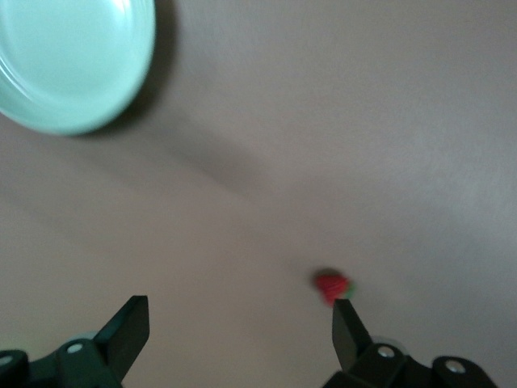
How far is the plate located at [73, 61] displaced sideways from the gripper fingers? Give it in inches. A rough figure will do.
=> left: 6 inches
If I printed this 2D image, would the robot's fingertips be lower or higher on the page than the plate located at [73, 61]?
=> lower
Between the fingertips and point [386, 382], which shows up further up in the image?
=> the fingertips
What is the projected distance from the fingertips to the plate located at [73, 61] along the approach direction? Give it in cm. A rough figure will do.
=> about 13 centimeters
